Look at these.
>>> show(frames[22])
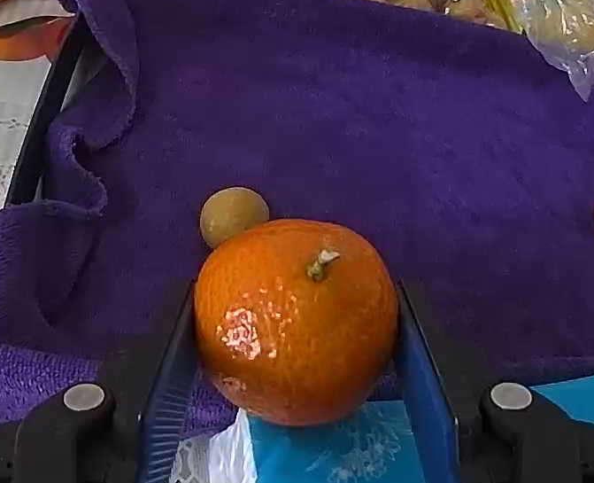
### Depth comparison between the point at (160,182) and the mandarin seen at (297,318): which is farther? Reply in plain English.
Of the point at (160,182) and the mandarin seen at (297,318), the more distant from the viewpoint is the point at (160,182).

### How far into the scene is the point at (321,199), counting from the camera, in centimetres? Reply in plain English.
The distance between the camera and the point at (321,199) comes out to 22.5 cm.

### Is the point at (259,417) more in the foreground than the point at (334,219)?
Yep.

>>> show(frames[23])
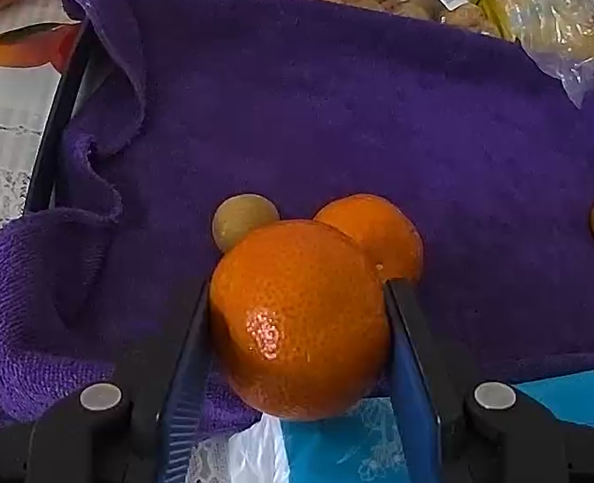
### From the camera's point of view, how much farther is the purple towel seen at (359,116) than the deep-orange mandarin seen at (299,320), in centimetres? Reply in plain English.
Seen from the camera, the purple towel seen at (359,116) lies further off than the deep-orange mandarin seen at (299,320) by about 17.1 cm.

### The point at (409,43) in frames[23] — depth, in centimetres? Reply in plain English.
From the look of it, the point at (409,43) in frames[23] is 29.0 cm from the camera.

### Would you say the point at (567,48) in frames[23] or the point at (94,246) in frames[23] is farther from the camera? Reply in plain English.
Of the point at (567,48) in frames[23] and the point at (94,246) in frames[23], the camera is farther from the point at (567,48) in frames[23].

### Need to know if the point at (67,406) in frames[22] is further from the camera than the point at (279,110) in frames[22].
Nope.

